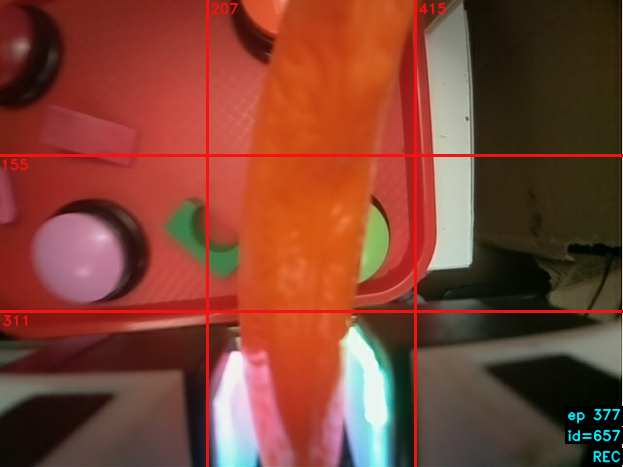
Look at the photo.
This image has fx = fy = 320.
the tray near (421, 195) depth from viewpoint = 0.244m
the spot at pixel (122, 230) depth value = 0.235m
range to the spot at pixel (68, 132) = 0.227m
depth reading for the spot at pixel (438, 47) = 0.245m
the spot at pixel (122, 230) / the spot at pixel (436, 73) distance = 0.274m
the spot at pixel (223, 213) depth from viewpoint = 0.251m
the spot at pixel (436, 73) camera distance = 0.249m
